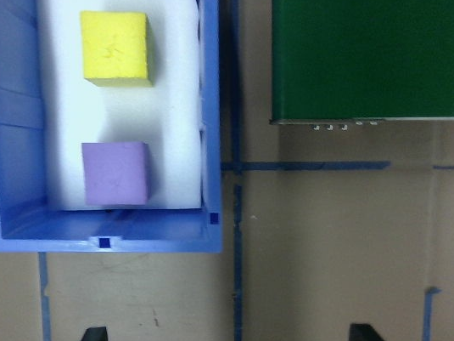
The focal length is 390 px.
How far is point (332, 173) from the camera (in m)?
0.466
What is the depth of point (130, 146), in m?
0.374
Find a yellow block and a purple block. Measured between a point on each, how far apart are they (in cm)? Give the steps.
Yellow block: pixel (115, 46), depth ≈ 36.4 cm
Purple block: pixel (117, 173), depth ≈ 37.8 cm
Offset across the image ≈ 11.6 cm
Depth offset = 37.8 − 36.4 = 1.4 cm
Total distance = √(offset across the image² + depth offset²) = √(11.6² + 1.4²) = 11.7 cm
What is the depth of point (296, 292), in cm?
48.5
